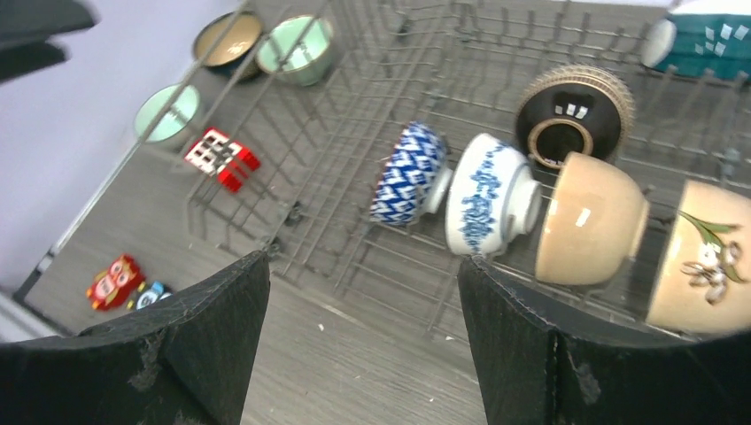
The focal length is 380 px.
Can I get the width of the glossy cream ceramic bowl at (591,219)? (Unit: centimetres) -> 7.0 cm.
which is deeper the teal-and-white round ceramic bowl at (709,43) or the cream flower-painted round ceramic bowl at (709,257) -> The teal-and-white round ceramic bowl.
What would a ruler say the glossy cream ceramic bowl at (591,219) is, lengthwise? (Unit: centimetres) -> 9.8 cm.
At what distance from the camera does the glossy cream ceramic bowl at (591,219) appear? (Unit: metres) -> 0.277 m.
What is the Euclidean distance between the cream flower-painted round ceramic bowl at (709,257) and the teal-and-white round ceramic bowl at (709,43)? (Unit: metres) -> 0.214 m.
